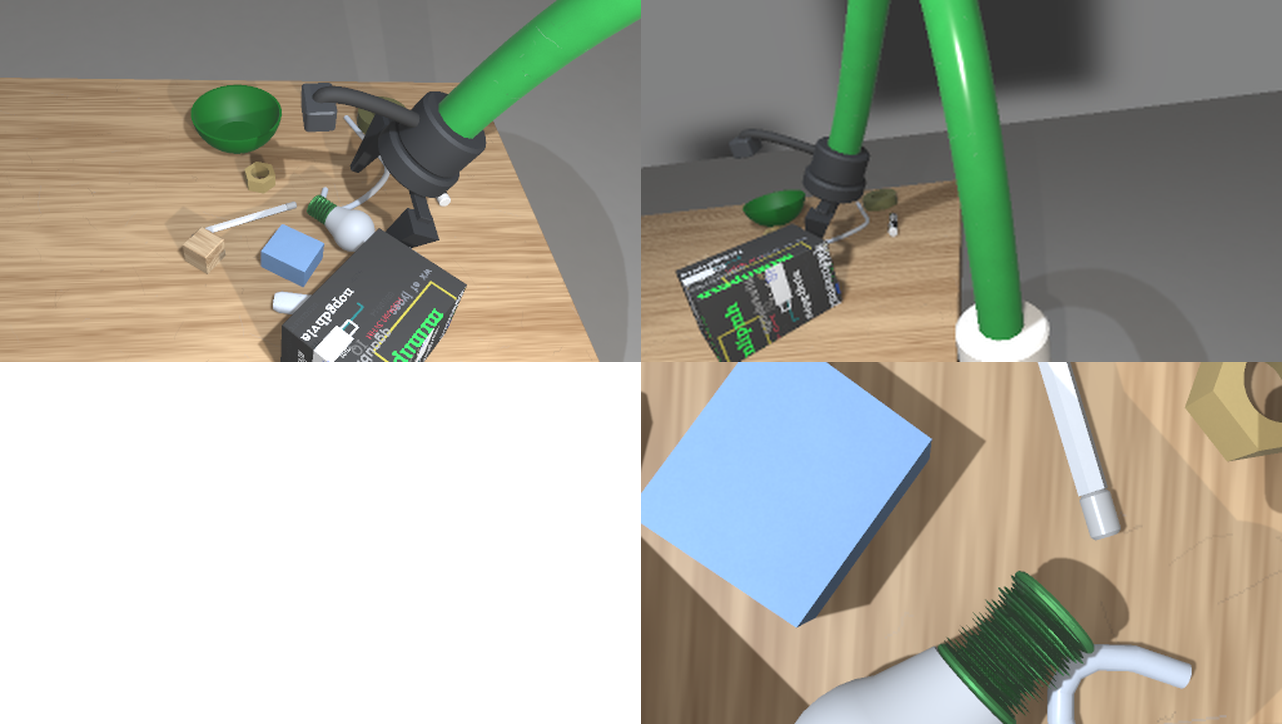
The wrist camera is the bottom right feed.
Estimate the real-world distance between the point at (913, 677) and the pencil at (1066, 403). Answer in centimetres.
7.8 centimetres
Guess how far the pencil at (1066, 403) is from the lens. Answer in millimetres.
164 millimetres
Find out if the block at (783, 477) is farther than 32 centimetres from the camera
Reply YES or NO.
NO
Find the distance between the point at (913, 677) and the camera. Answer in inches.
5.3 inches
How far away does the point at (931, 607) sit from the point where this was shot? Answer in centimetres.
16.7 centimetres
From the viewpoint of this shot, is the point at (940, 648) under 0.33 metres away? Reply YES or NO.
YES
